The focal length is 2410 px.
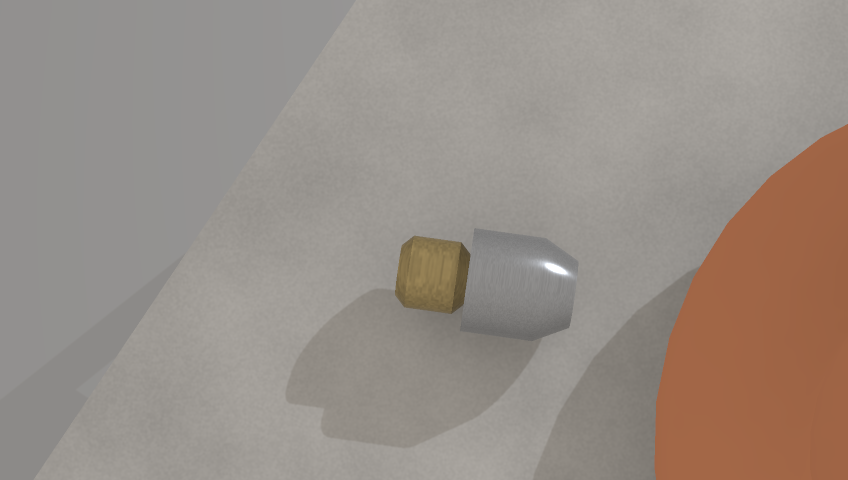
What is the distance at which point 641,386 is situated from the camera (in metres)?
0.493

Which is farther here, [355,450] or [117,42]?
[117,42]

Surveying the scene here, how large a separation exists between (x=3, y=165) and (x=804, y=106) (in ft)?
1.190

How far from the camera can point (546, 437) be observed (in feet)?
1.609

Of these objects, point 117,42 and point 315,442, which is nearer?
point 315,442

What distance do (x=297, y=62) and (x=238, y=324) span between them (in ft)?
1.037

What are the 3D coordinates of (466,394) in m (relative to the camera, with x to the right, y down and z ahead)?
(0.009, 0.032, 0.492)

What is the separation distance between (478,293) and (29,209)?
0.346 metres

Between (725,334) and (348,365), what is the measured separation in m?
0.077

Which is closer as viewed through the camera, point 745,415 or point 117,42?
point 745,415

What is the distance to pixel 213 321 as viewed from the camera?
495 millimetres

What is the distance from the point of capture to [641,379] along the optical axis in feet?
1.617

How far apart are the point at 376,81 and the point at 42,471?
0.348ft

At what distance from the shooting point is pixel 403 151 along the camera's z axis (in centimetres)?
50.2

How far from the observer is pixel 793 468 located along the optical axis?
0.484 metres

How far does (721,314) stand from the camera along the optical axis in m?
0.479

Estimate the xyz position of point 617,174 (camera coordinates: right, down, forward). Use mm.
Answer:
(40, -14, 501)

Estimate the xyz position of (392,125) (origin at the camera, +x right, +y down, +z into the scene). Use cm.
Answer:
(-0.7, -2.4, 50.3)

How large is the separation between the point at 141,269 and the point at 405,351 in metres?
0.307

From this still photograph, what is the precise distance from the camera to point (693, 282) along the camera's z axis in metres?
0.477

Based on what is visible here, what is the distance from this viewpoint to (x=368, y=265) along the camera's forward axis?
49.7 cm
